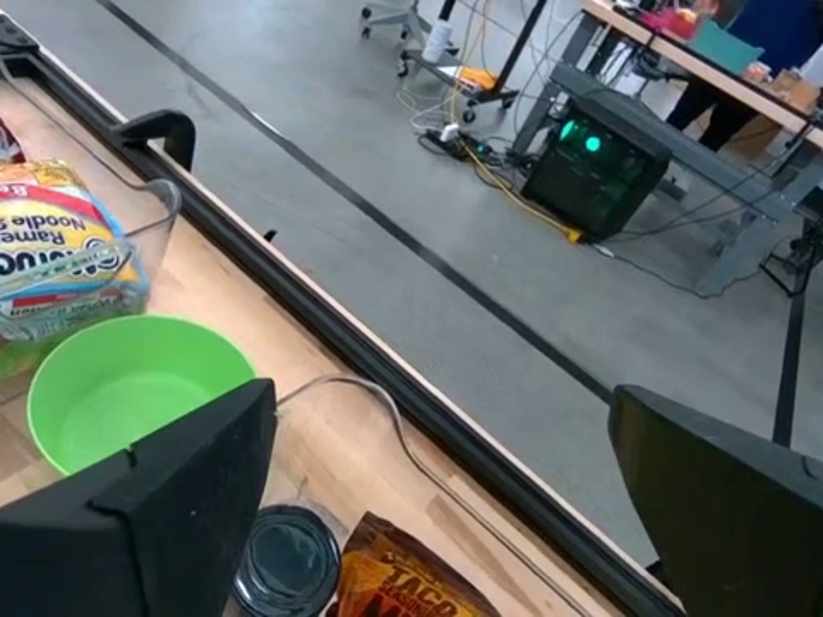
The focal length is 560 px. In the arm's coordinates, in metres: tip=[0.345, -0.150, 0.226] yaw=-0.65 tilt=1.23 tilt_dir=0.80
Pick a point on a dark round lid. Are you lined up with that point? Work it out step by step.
Dark round lid: pixel (288, 571)
Where the gripper would land, going straight down: below the image
Error right in the image ≈ -0.006 m
Error up in the image ≈ 0.021 m
Image right, in the arm's axes = (cos(yaw), sin(yaw)) = (cos(-0.65), sin(-0.65)) = (0.796, -0.605)
Image up, in the arm's axes = (-sin(yaw), cos(yaw)) = (0.605, 0.796)
Move = error right * image right + error up * image up = -0.006 * (0.796, -0.605) + 0.021 * (0.605, 0.796) = (0.008, 0.020) m
Target = tip + move = (0.345, -0.150) + (0.008, 0.020) = (0.353, -0.130) m
Length of the move = sqrt(0.008^2 + 0.020^2) = 0.022 m
Lined up (within 0.02 m)? 0.022 >= 0.02, so no
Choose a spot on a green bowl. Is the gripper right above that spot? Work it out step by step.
Green bowl: pixel (144, 365)
Where the gripper would land, going straight down: below the image
Error right in the image ≈ -0.103 m
Error up in the image ≈ 0.173 m
Image right, in the arm's axes = (cos(yaw), sin(yaw)) = (cos(-0.65), sin(-0.65)) = (0.796, -0.605)
Image up, in the arm's axes = (-sin(yaw), cos(yaw)) = (0.605, 0.796)
Move = error right * image right + error up * image up = -0.103 * (0.796, -0.605) + 0.173 * (0.605, 0.796) = (0.023, 0.200) m
Target = tip + move = (0.345, -0.150) + (0.023, 0.200) = (0.368, 0.050) m
Length of the move = sqrt(0.023^2 + 0.200^2) = 0.201 m
Lined up (within 0.02 m)? 0.201 >= 0.02, so no
